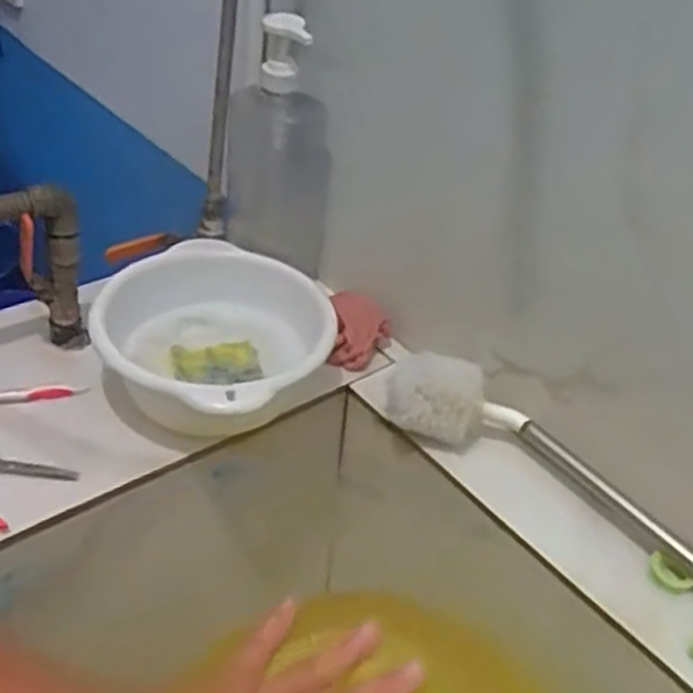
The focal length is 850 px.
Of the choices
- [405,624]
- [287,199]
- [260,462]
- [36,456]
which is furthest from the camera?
[287,199]

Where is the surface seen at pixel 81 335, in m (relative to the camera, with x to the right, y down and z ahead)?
(-0.249, -0.010, 0.789)

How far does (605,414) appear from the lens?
69.5 cm

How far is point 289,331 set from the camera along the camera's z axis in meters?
0.839

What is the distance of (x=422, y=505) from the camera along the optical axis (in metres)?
0.876

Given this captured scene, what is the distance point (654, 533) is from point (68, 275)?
0.525 metres

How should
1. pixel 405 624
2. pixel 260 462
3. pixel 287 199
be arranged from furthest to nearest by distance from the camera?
pixel 287 199 > pixel 260 462 > pixel 405 624

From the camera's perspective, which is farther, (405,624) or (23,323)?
(23,323)

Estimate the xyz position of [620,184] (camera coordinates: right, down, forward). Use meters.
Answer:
(0.196, -0.117, 0.613)

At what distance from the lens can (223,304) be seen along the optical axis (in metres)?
0.812

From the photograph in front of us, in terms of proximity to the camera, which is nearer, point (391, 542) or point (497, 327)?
point (497, 327)

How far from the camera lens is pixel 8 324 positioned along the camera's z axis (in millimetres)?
802

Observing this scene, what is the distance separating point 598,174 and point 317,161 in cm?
30.7

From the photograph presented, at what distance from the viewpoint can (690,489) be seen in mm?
659

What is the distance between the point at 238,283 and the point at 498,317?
24.7cm

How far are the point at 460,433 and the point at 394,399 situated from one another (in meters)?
0.064

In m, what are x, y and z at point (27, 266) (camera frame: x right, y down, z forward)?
(-0.270, -0.068, 0.709)

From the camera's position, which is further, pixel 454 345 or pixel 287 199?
pixel 287 199

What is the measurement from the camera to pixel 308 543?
2.749 ft

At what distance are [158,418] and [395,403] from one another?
7.72 inches

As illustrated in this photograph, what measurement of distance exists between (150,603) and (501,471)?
319 mm

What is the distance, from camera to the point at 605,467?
706 mm

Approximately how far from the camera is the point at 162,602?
0.739 m
